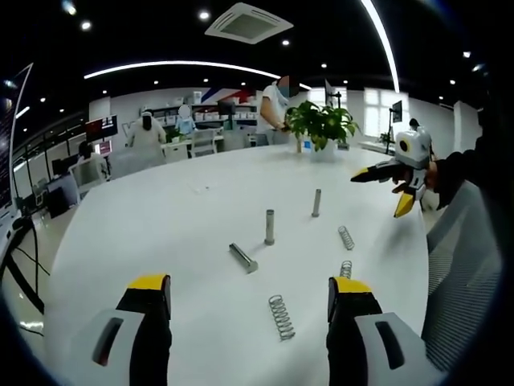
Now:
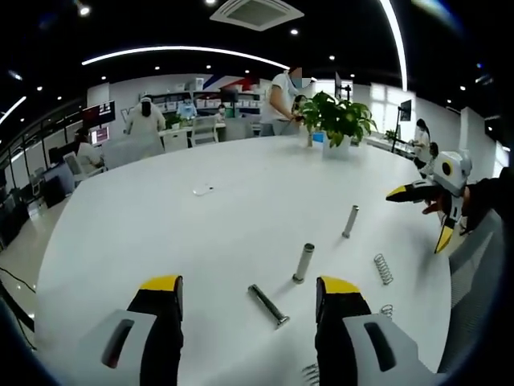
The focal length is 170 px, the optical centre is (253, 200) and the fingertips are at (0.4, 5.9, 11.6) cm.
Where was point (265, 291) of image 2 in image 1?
[240, 246]
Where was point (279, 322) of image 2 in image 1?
[249, 266]
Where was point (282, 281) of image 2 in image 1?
[255, 244]
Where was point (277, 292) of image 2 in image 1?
[251, 251]
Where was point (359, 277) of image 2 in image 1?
[325, 247]
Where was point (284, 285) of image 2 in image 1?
[257, 247]
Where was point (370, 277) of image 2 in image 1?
[335, 245]
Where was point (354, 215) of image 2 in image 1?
[318, 197]
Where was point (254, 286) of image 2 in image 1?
[233, 244]
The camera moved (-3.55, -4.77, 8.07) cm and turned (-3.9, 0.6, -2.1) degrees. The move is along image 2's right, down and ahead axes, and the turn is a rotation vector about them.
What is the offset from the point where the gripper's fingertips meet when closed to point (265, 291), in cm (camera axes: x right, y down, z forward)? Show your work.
Same point in image 1: (240, 246)
Lens distortion: too large to triangulate
Depth by eye ≈ 17.8 cm
Right of the camera ≈ 1.4 cm
Down from the camera ≈ 10.6 cm
From the fingertips = (right, down, depth) − fingertips = (1.4, 10.6, 17.8) − (0.4, 5.9, 11.6) = (1.0, 4.7, 6.2) cm
Is that point where the fingertips would close? no
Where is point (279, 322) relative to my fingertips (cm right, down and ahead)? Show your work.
Same point in image 1: (249, 266)
Lens distortion: too large to triangulate
Depth by eye ≈ 13.5 cm
Right of the camera ≈ 2.6 cm
Down from the camera ≈ 12.1 cm
From the fingertips = (right, down, depth) − fingertips = (2.6, 12.1, 13.5) − (0.4, 5.9, 11.6) = (2.2, 6.2, 1.9) cm
Is that point where the fingertips would close? no
